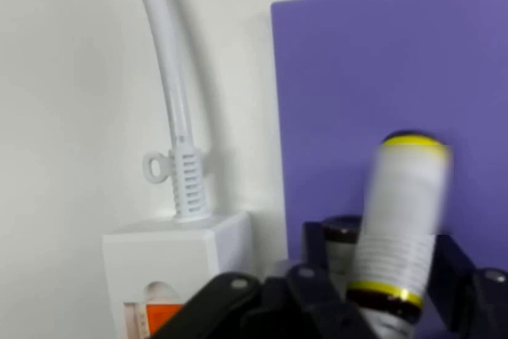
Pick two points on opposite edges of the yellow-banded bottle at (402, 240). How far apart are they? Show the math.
True size: about 2.5 cm
Endpoints: (359, 231), (433, 248)
Size in pixels = sqrt((433 - 359)^2 + (248 - 231)^2) = 76 px
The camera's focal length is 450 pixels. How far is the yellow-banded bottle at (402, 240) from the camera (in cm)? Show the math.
Depth = focal length * true size / size in pixels = 450 * 2.5 / 76 = 14.8 cm
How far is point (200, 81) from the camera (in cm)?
19.2
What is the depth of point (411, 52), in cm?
16.8
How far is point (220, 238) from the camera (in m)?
0.165
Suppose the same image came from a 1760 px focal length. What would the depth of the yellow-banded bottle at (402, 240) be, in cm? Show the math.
Depth = focal length * true size / size in pixels = 1760 * 2.5 / 76 = 57.9 cm
